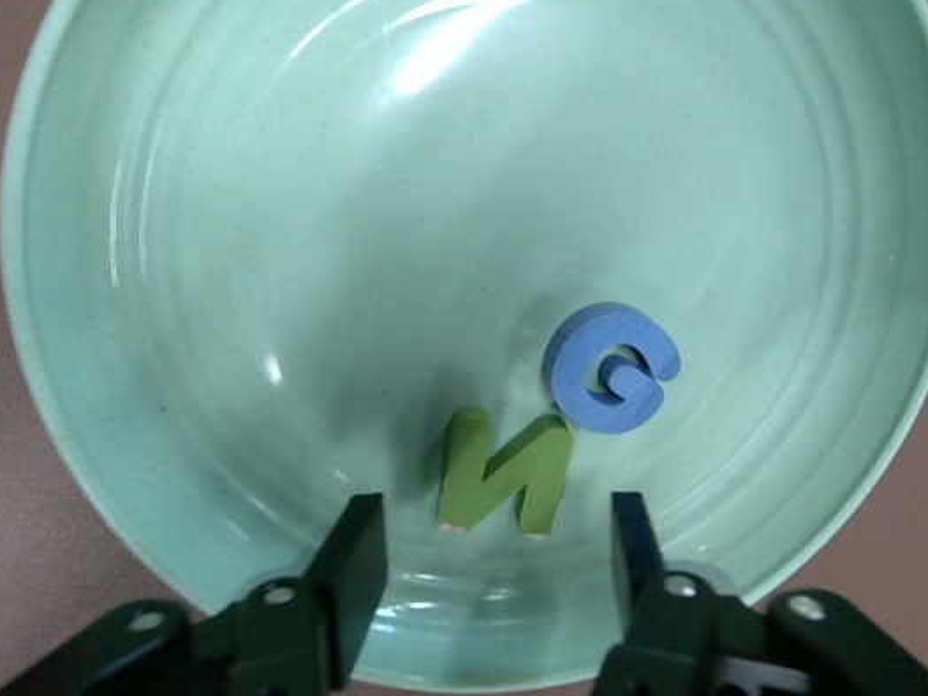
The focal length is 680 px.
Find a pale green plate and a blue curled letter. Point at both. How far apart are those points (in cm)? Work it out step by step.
Pale green plate: pixel (370, 113), depth ≈ 14.8 cm
Blue curled letter: pixel (601, 326), depth ≈ 16.3 cm
Offset in the image plane ≈ 7.0 cm
Depth offset = 16.3 − 14.8 = 1.5 cm
Total distance = √(offset in the image plane² + depth offset²) = √(7.0² + 1.5²) = 7.2 cm
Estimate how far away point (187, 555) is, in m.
0.147
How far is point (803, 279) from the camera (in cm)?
17.5
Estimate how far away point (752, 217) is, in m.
0.170
